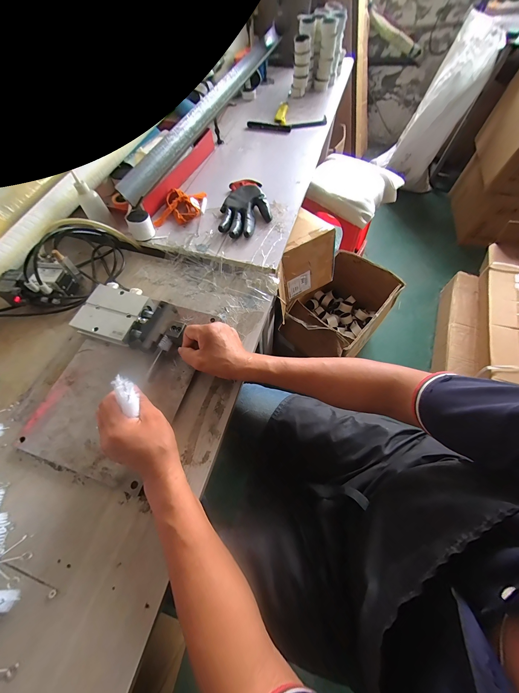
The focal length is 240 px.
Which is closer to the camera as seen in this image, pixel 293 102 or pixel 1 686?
pixel 1 686

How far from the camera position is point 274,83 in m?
0.99

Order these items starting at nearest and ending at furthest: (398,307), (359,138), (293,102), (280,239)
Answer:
(280,239)
(293,102)
(398,307)
(359,138)

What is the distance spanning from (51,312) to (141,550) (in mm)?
475

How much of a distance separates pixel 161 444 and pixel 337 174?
4.489 feet

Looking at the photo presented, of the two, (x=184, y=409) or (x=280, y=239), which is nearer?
(x=184, y=409)

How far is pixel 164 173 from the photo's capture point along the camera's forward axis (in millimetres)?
601

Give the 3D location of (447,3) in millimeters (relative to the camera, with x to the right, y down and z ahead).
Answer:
(1160, -2114, 1512)

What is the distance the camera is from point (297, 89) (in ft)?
2.95

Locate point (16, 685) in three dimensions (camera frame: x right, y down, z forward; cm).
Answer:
(-27.6, 38.4, 27.8)

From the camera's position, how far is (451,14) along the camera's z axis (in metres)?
1.52

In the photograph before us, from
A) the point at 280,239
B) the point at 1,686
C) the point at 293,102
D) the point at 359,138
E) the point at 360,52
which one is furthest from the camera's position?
the point at 359,138

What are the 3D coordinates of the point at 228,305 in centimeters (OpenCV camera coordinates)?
(-6.5, -8.4, 50.5)

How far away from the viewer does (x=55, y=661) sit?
28.8 cm

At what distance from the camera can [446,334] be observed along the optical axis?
1159 mm

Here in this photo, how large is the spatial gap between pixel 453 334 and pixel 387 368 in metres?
1.07

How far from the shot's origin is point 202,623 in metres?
0.26

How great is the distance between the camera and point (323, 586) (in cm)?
38.7

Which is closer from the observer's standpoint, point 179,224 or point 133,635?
point 133,635

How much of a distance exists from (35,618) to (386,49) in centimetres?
307.7

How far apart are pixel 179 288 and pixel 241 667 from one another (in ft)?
1.80

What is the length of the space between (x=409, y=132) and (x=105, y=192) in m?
1.88

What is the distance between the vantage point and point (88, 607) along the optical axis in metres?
0.31
